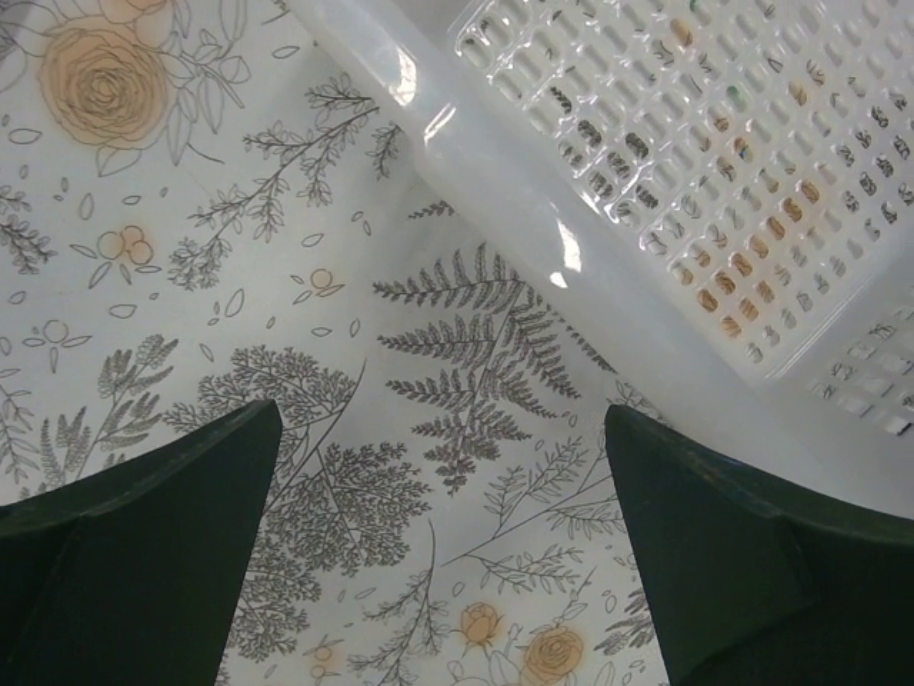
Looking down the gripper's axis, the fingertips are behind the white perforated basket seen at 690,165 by eleven centimetres.
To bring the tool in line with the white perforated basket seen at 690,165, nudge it right.
